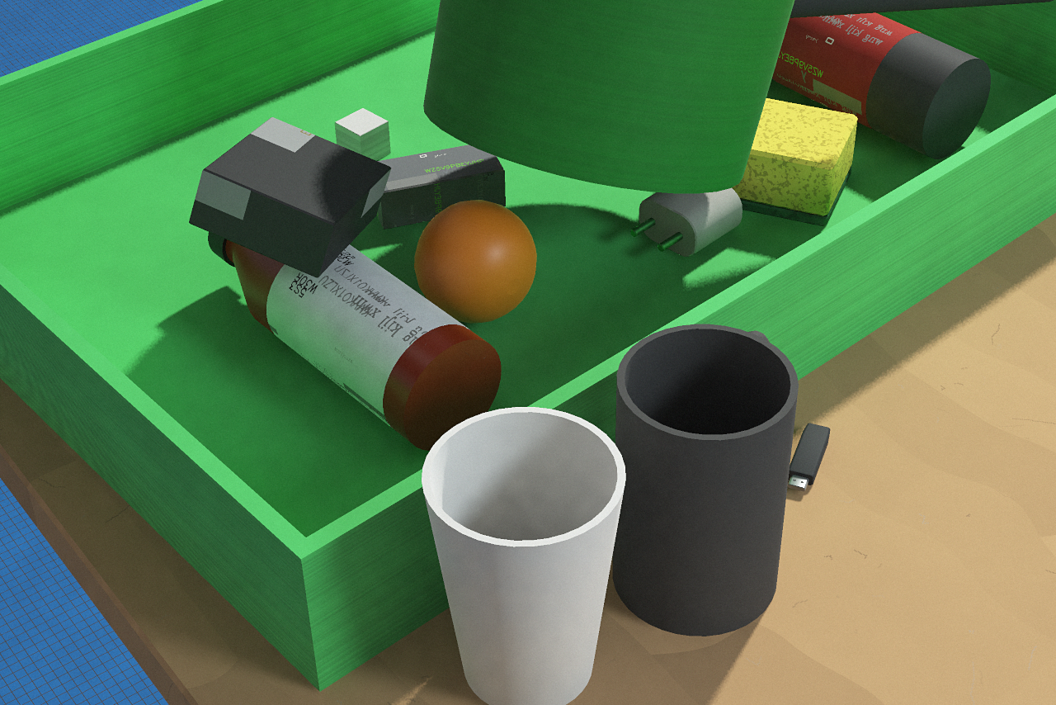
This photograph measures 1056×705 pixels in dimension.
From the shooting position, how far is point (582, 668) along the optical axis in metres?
0.660

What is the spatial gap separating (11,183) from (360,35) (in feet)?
0.791

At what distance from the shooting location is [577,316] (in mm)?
856

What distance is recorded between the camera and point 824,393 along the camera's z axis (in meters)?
0.811

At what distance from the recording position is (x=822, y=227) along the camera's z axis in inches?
35.95

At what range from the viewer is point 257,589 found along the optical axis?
0.678 metres

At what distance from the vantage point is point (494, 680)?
65.3 cm

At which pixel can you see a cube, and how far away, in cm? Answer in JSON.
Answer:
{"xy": [364, 134], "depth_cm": 95.4}

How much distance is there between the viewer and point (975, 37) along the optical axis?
40.95 inches

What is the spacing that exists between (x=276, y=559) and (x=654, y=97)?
276mm

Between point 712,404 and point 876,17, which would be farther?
point 876,17

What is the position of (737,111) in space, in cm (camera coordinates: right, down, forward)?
(9.8, -11.3, 79.8)

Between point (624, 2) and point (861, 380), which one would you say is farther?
point (861, 380)

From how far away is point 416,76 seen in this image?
1.046 metres

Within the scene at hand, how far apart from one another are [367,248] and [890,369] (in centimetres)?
28.0

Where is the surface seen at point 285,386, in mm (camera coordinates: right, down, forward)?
(-117, 16, 817)

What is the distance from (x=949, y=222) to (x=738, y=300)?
159 mm

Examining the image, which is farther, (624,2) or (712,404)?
(624,2)
